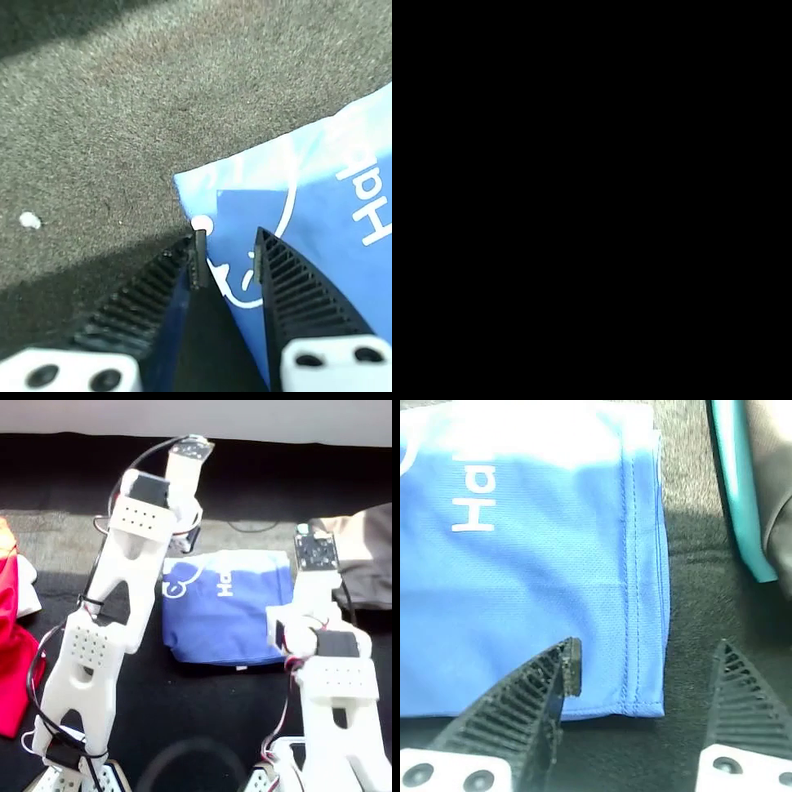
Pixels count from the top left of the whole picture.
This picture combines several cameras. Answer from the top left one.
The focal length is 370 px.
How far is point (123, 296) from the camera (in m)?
0.097
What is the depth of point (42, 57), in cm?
17.5
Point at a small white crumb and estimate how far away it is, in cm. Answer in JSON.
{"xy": [30, 219], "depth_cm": 19.1}
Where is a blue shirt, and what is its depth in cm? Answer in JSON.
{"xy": [374, 163], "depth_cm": 18.0}
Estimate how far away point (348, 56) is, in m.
0.184
